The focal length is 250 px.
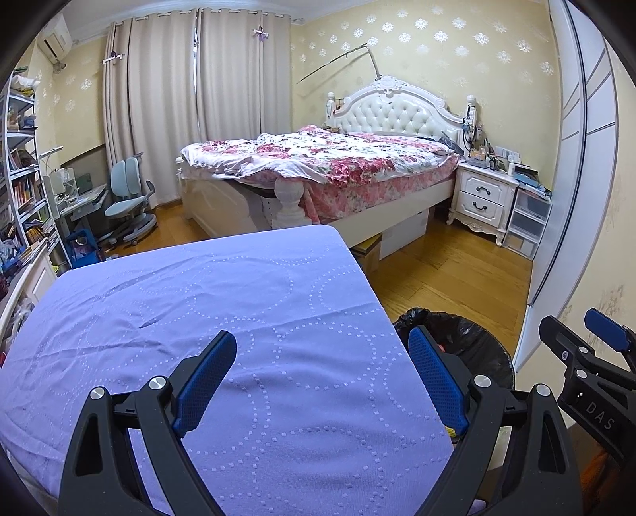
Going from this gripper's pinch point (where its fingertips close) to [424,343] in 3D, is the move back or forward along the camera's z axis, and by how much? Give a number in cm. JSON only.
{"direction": "back", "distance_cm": 3.4}

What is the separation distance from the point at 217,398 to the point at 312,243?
306 millimetres

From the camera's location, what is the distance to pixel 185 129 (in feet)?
7.062

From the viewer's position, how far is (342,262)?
379mm

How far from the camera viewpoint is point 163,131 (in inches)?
78.33

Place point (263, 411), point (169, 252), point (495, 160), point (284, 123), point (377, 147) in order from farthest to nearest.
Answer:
point (284, 123) > point (495, 160) > point (377, 147) > point (169, 252) > point (263, 411)

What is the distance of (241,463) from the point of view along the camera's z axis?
0.144 m

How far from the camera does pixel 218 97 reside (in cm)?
220.5

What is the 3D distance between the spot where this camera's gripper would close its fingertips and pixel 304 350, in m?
0.130

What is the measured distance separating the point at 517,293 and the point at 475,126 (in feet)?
4.941

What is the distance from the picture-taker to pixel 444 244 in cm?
159.6

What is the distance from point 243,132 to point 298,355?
3.168m

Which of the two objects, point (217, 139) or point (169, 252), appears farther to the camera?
point (217, 139)

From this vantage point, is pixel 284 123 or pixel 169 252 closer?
pixel 169 252

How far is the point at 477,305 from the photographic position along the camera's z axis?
1.085 m

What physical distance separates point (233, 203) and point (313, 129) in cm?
175.3

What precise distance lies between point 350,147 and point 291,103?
2.453 m

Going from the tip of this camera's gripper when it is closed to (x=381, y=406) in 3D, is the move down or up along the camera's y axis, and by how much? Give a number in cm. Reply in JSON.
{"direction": "down", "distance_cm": 9.0}

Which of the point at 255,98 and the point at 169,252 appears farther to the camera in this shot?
the point at 255,98

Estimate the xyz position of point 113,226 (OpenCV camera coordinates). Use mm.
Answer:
(-2307, -452, 1967)

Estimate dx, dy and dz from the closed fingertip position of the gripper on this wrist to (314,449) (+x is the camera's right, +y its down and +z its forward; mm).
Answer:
(-4, 114, 28)

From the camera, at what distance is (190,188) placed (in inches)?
70.15

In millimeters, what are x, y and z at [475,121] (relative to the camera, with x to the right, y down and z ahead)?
(1399, -1308, 1563)

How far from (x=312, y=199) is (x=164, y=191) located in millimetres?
2476

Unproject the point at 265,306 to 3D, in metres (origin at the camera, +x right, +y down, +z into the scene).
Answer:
(-0.070, 0.050, 0.307)

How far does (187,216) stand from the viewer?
2.132 m

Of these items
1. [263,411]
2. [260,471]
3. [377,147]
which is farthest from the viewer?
[377,147]
